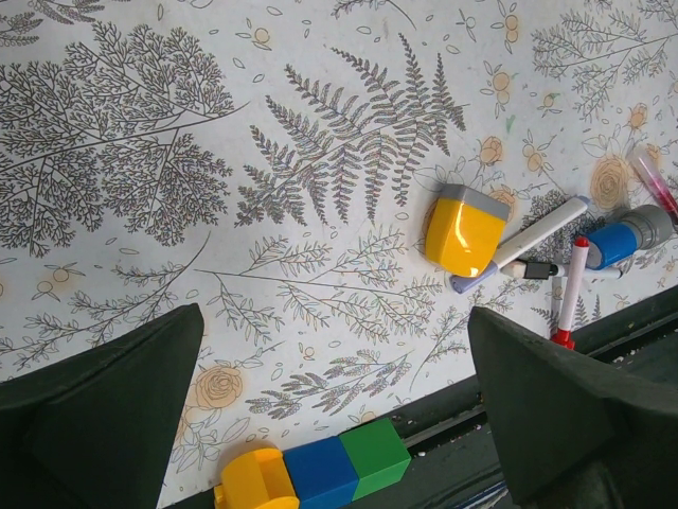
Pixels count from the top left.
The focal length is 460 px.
| the yellow eraser at pixel (467, 223) grip opening | 4.6 cm |
